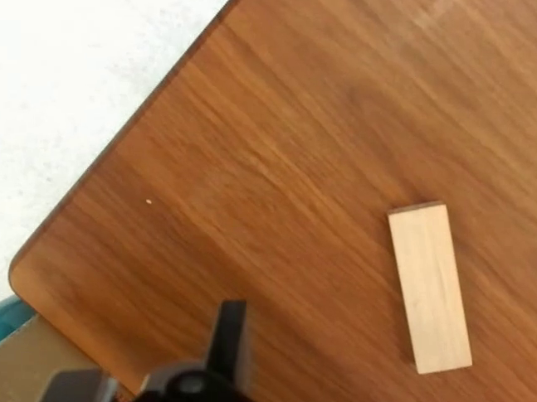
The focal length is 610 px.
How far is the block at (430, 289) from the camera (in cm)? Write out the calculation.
Real size ≈ 9.1 cm
Opposite edges: (416, 205), (445, 370)
Size in the image = √((445 - 416)² + (370 - 205)²) = 168 px
Depth = focal length · real size / size in the image = 610 · 9.1 / 168 = 33.0 cm
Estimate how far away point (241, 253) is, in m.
0.338
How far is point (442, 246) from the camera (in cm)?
31.3
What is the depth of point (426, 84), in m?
0.311
